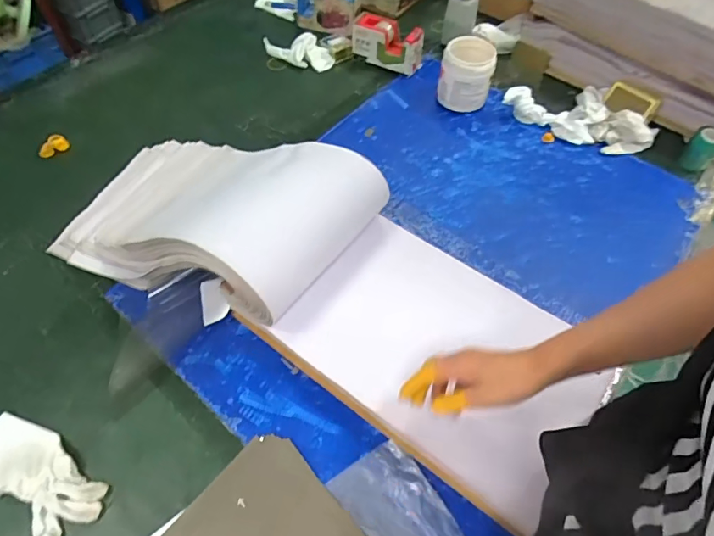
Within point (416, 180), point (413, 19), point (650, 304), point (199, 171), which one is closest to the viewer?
point (650, 304)

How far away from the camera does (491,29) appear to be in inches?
40.21

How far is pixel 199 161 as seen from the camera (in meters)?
0.78

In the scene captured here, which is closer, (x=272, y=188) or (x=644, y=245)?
(x=272, y=188)

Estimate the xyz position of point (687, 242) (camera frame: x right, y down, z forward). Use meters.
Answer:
(0.536, -0.042, 0.766)

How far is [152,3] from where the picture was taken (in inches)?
77.77

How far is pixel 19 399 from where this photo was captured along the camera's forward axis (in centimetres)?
60.6

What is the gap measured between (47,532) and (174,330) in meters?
0.26

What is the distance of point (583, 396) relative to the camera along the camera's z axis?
580mm

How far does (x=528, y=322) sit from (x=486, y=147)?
37.7 centimetres

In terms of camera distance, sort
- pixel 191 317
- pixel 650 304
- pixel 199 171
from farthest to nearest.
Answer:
pixel 199 171
pixel 191 317
pixel 650 304

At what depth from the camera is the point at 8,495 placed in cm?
54.0

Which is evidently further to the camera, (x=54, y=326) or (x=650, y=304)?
(x=54, y=326)

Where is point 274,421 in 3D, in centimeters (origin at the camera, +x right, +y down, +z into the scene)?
(-10.5, 19.4, 59.8)

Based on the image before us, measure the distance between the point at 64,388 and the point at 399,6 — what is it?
1.01 metres

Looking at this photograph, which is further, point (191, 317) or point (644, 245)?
point (644, 245)

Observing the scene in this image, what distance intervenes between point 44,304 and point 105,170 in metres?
0.28

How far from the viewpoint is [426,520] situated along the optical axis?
53.2cm

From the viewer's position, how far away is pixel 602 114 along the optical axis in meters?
0.89

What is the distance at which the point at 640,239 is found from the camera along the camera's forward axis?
2.523 feet

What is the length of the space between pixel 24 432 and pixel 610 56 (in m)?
1.13

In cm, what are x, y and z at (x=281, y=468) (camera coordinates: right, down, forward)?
(-9.0, 24.0, 56.4)

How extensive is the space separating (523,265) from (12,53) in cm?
195.5
